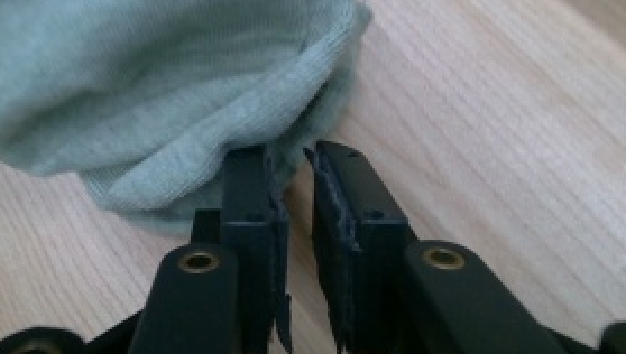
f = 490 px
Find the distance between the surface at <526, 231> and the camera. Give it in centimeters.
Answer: Depth: 11.8 cm.
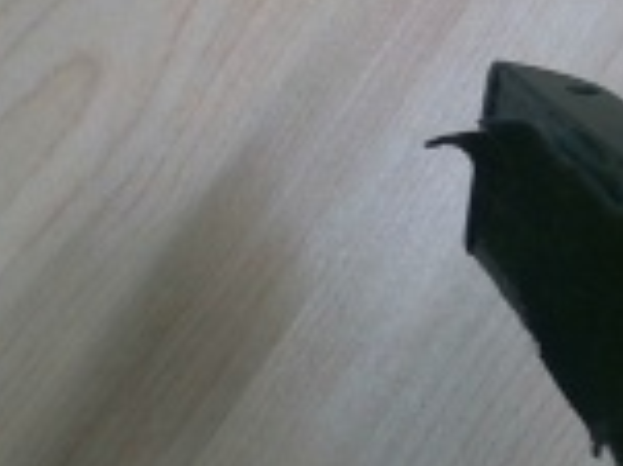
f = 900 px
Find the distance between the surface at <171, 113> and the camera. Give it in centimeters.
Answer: Depth: 13.5 cm.
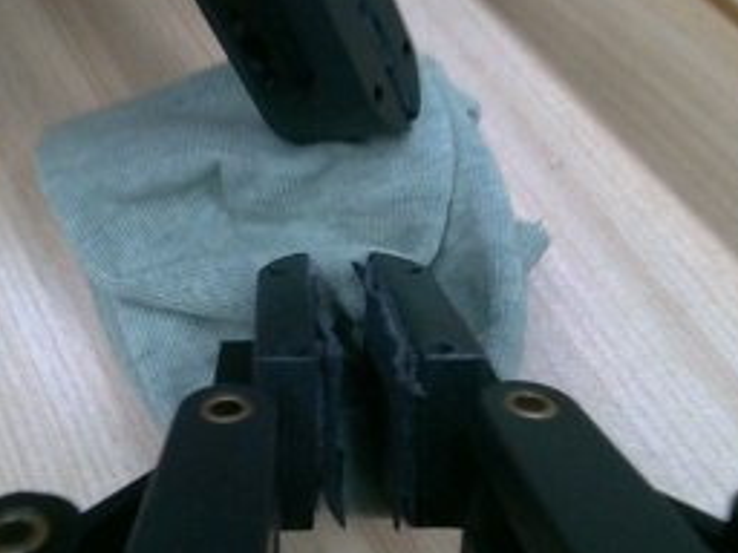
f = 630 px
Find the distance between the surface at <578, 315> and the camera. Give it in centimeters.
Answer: Depth: 13.0 cm.
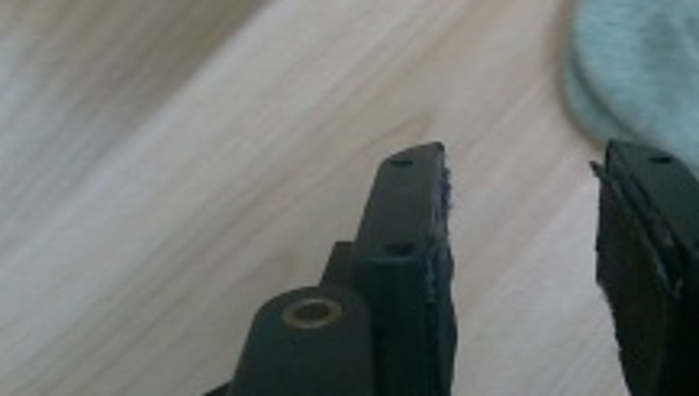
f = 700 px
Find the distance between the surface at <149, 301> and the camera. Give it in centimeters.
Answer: Depth: 17.5 cm.
